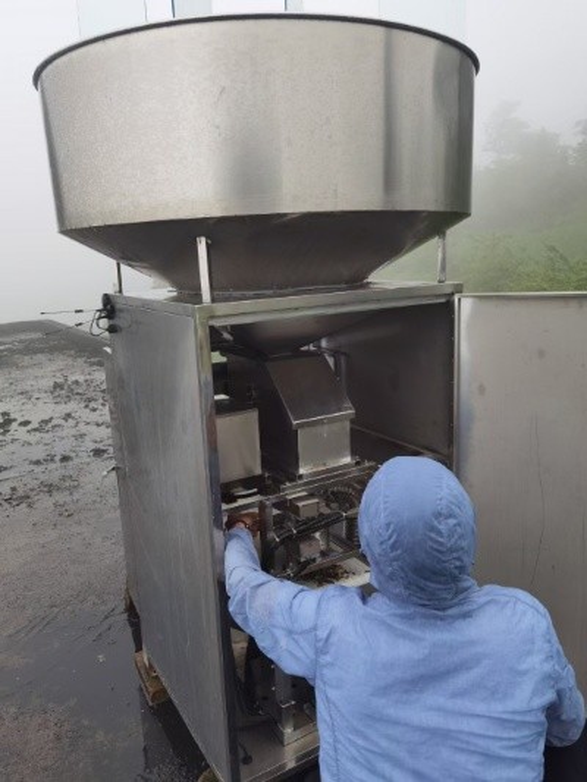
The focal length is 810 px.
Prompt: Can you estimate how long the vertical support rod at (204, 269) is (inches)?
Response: That's around 7.1 in.

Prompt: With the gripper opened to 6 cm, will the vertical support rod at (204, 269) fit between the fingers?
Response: yep

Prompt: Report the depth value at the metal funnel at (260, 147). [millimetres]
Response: 2072 mm from the camera.

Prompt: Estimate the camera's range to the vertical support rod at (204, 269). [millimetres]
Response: 2201 mm, roughly.

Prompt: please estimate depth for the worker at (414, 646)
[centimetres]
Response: Close to 170.2 cm.

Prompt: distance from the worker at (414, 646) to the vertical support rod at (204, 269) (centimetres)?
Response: They're about 111.3 cm apart.

